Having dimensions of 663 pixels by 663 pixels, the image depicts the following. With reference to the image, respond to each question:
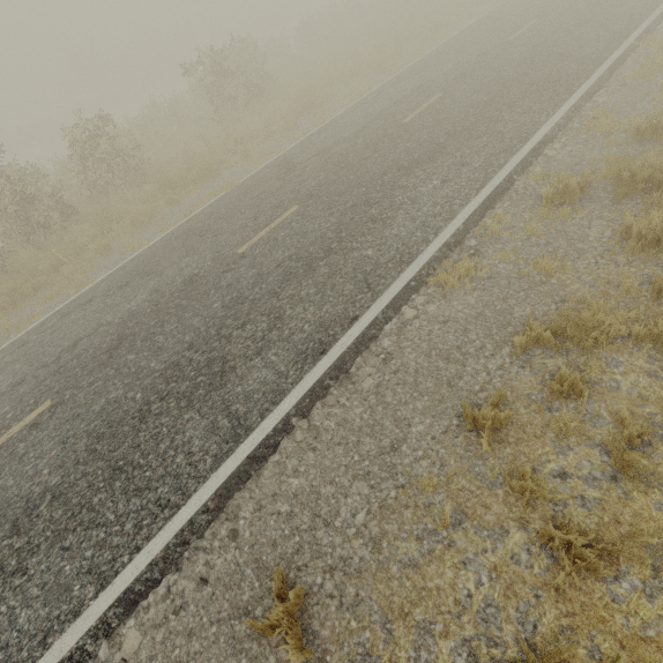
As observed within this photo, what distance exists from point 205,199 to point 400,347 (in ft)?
28.5

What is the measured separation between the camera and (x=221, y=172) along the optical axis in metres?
12.7

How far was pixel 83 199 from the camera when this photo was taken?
14.5 meters

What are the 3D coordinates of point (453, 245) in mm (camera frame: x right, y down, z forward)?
(1951, -1377, 5862)

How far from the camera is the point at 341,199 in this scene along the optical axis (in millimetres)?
7768

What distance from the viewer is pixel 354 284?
578 centimetres

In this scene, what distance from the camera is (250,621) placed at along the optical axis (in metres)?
2.94

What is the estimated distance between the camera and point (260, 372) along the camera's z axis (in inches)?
201

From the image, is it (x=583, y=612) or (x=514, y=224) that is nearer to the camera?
(x=583, y=612)

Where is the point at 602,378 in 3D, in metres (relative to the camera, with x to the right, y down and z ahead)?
(2.78, 0.48, 3.75)

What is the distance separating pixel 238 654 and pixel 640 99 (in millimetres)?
10901

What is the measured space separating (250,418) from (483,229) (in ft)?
15.3

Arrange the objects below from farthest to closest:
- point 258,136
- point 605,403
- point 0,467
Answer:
point 258,136
point 0,467
point 605,403

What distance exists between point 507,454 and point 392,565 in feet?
4.87

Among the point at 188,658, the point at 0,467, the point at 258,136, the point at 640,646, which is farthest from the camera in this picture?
the point at 258,136

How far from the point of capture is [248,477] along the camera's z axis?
423 cm

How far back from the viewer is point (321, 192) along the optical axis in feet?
27.2

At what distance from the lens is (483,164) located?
7.06 m

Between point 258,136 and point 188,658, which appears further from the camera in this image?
point 258,136

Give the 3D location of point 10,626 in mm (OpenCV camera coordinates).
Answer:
(-3205, 2953, 3775)

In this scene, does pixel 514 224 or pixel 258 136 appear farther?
pixel 258 136

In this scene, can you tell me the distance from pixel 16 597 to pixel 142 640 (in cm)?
164
